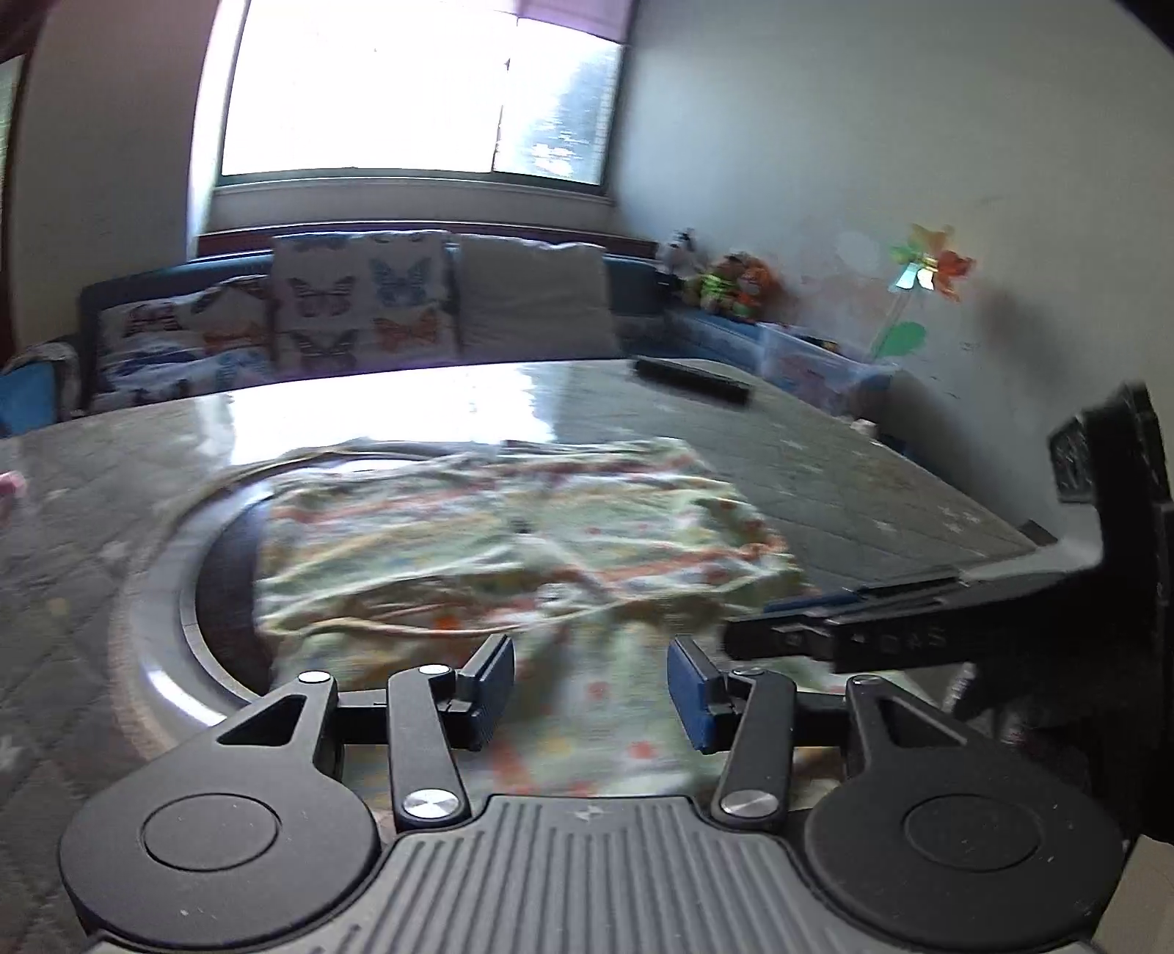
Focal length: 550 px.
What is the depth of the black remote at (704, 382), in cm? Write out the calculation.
Actual span ≈ 16.5 cm
Edge pixels: (632, 361), (751, 396)
Span in pixels = √((751 - 632)² + (396 - 361)²) = 124 px
Depth = focal length × actual span / span in pixels = 550 × 16.5 / 124 = 73.2 cm
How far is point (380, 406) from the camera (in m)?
0.501
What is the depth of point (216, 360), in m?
1.288
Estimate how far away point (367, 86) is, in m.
1.859
